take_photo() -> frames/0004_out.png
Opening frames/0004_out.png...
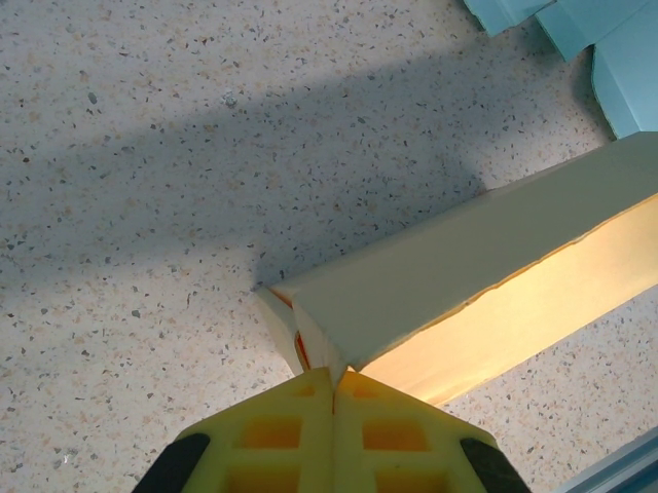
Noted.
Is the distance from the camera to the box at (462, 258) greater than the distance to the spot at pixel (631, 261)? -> no
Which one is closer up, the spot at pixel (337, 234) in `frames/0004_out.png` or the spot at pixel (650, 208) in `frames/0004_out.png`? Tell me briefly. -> I'd say the spot at pixel (650, 208) in `frames/0004_out.png`.
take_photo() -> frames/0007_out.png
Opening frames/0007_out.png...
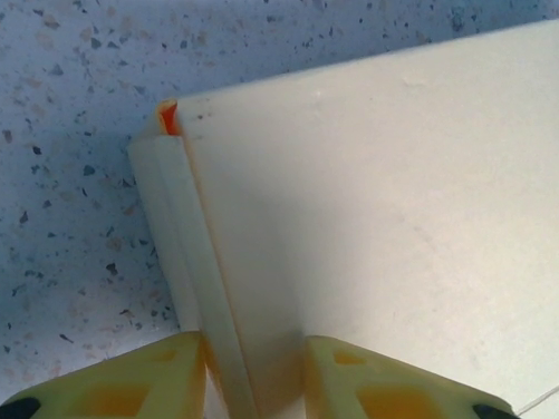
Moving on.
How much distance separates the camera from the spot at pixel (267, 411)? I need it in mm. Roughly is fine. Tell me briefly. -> Looks like 90mm.
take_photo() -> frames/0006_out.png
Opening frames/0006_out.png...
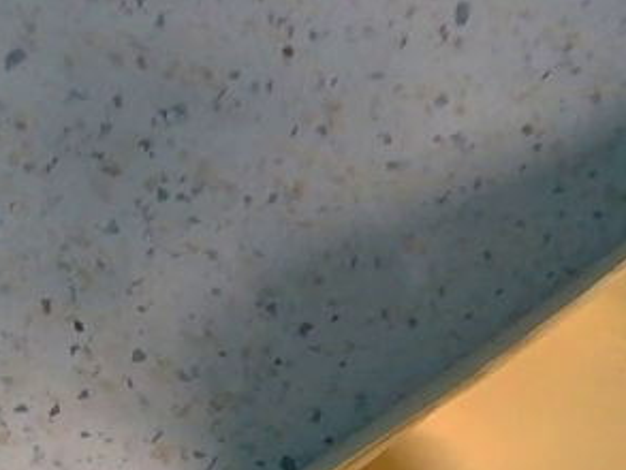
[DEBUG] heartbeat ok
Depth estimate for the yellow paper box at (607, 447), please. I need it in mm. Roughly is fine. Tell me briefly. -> Estimated at 192mm.
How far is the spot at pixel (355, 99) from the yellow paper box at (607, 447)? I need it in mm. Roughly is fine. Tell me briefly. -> Approximately 99mm.
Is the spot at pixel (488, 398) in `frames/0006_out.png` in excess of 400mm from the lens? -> no
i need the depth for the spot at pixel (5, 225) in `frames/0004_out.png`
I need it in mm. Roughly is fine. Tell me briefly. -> 178mm, roughly.
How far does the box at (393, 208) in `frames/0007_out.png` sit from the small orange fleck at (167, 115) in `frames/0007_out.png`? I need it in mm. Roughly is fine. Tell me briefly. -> roughly 55mm
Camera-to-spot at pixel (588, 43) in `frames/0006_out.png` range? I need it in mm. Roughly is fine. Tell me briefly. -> 200mm.
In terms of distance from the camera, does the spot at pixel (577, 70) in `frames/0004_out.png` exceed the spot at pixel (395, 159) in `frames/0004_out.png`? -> yes
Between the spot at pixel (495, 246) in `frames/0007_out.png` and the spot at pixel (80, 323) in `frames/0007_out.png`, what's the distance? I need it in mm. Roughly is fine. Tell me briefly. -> Roughly 111mm in a straight line.
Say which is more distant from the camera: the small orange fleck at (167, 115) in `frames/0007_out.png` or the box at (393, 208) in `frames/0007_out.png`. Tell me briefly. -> The box is the more distant one.
